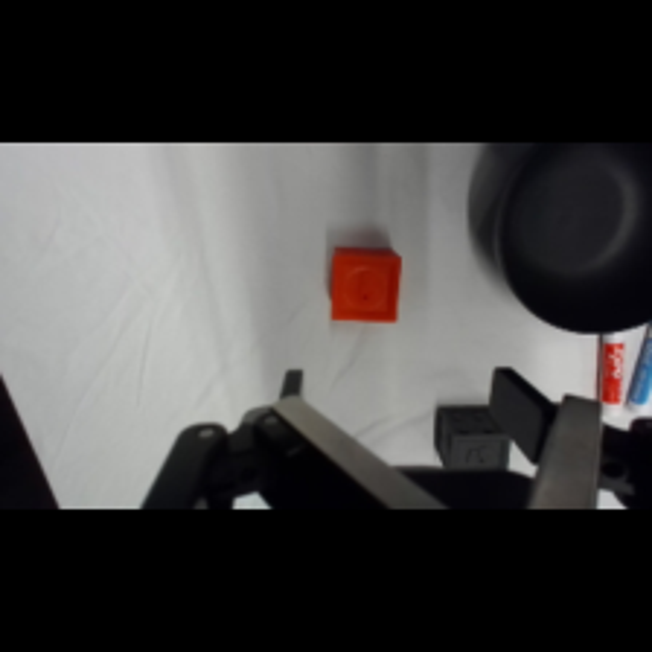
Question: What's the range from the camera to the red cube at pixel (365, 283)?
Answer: Roughly 11.5in from the viewpoint.

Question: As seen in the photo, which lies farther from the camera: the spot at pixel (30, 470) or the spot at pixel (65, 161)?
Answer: That's the spot at pixel (30, 470).

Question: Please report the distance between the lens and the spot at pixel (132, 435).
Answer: The depth is 15.8in.

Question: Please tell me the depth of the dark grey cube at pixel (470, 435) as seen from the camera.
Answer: Approximately 13.4in.

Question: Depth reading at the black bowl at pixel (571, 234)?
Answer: That's 12.5in.

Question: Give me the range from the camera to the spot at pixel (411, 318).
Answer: Somewhere near 13.8in.

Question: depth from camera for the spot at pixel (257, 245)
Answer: 13.1in from the camera.

